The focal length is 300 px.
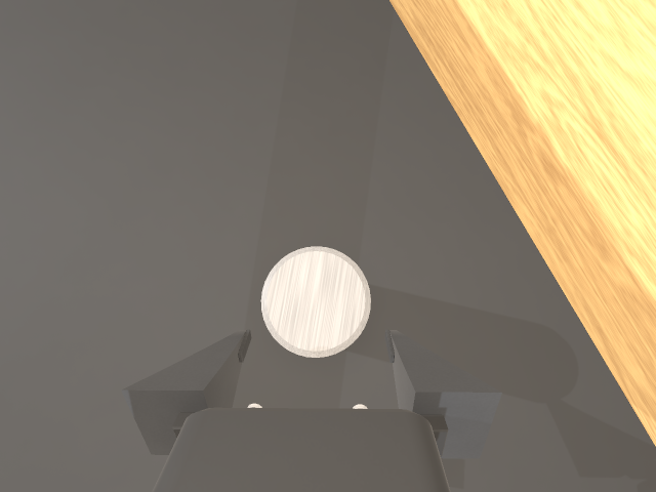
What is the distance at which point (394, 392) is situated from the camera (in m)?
0.281

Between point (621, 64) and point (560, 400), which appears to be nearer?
point (560, 400)

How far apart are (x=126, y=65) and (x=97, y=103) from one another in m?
0.057

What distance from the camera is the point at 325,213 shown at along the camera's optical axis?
319 millimetres

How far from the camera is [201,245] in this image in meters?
0.307

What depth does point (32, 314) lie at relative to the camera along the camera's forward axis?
28.8cm

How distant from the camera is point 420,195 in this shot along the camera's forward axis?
1.072 feet

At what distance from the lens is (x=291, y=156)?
0.333 meters

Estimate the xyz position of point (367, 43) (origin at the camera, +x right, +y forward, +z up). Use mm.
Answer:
(48, 371, 248)

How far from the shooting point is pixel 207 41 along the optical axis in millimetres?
365

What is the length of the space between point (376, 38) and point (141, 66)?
283 mm

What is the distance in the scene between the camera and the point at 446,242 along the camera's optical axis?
315mm

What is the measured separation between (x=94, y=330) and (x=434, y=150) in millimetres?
392

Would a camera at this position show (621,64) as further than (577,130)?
No

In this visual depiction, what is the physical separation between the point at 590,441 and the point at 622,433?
0.032 meters

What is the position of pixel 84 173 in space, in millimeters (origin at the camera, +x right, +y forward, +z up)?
(-259, 322, 77)

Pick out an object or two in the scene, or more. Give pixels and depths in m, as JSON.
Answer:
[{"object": "can", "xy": [316, 301], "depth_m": 0.178}]

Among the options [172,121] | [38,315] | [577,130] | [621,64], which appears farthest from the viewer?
[577,130]
